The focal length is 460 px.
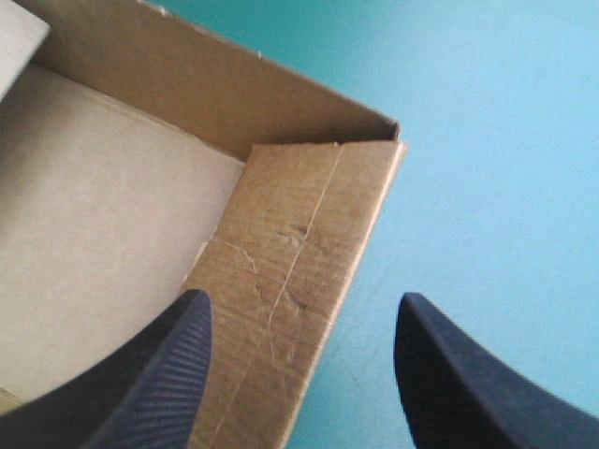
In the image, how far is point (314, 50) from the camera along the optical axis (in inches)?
12.33

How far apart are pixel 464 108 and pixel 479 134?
20 mm

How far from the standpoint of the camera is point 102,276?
0.869 feet

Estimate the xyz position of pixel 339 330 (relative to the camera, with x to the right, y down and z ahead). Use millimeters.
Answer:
(23, 74, 267)

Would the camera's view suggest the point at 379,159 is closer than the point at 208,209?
Yes

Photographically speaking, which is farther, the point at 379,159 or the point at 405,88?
the point at 405,88

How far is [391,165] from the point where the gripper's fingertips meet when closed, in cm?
7.5

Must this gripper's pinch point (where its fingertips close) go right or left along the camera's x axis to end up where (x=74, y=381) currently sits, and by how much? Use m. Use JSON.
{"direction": "left", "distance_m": 0.038}

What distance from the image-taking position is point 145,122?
11.42 inches

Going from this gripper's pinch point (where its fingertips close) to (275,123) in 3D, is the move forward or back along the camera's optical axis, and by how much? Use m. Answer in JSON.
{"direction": "forward", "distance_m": 0.100}

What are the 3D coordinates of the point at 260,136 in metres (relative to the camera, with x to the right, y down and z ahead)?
(-0.020, -0.035, 0.244)

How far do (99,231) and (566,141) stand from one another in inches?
11.77

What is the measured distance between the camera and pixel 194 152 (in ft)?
0.940

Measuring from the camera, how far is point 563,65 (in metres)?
0.320

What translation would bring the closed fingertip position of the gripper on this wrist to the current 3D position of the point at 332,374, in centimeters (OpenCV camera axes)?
(1.8, 6.4, 13.8)

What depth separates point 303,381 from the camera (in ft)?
0.509

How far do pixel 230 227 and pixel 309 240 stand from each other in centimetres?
6.2

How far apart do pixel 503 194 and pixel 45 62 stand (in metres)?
0.296

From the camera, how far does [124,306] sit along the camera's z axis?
261 millimetres

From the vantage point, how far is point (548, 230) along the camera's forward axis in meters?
0.289

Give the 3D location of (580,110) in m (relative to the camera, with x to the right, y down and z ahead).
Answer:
(0.188, -0.061, 0.311)

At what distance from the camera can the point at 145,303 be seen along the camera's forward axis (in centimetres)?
26.2

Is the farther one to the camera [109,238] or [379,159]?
[109,238]

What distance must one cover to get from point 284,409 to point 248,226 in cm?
8.9

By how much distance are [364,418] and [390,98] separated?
0.644ft
